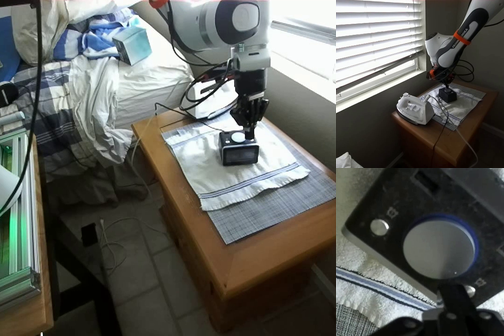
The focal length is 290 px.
### In this image, is the spot at 483,213 over 300 mm away from the camera? Answer yes or no.
no

### How far does the camera sit from the spot at 336,178?
Depth: 216 mm.

### Depth estimate for the alarm clock at 448,208, please.
149 mm or so.

### What's the depth to the spot at 378,306?
Roughly 282 mm from the viewpoint.

### What is the Euclidean distance between the spot at 432,186 and the big knob at 439,251?
Around 35 mm, point to point.

### How far is the spot at 336,178 to the alarm clock at 448,208?
That's roughly 106 mm.

